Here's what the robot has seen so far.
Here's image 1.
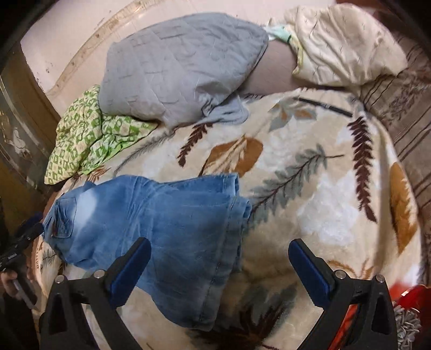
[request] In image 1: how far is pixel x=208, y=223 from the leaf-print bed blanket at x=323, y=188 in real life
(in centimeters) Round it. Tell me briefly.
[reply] Roughly 14 cm in a straight line.
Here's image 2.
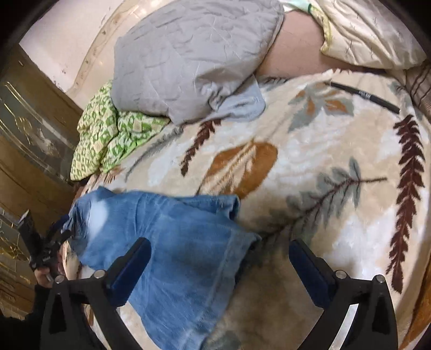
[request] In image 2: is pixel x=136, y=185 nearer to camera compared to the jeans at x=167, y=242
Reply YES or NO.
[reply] NO
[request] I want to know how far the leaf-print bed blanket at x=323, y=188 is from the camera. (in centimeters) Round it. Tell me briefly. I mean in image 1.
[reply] 17 cm.
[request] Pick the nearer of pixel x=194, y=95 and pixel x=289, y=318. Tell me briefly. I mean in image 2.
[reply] Going with pixel x=289, y=318.
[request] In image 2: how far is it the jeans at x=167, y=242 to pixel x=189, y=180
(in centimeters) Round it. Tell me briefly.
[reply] Approximately 11 cm.
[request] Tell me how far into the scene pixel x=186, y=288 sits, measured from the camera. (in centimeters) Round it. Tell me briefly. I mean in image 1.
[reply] Close to 14 cm.
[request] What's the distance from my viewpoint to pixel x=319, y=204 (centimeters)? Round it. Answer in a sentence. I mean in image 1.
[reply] It's about 16 cm away.
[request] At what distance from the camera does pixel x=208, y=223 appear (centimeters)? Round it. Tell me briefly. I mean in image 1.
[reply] 18 cm from the camera.
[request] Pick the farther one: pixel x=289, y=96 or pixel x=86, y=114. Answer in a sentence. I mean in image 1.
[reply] Pixel x=86, y=114 is the farther one.
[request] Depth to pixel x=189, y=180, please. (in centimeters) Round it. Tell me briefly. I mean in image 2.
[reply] Close to 27 cm.
